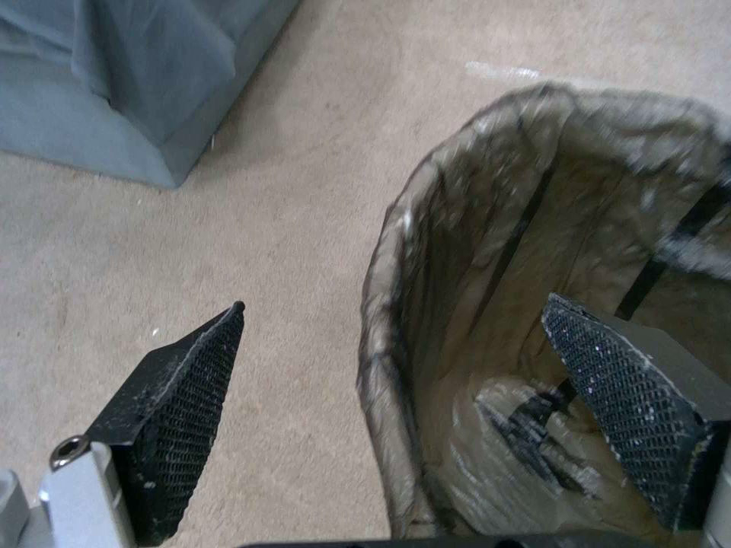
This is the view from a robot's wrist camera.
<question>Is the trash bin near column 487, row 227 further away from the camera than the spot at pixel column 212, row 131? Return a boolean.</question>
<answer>false</answer>
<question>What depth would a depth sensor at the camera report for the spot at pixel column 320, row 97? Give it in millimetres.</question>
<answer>683</answer>
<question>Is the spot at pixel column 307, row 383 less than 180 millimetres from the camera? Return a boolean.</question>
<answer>false</answer>
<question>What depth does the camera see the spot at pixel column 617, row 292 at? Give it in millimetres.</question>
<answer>278</answer>
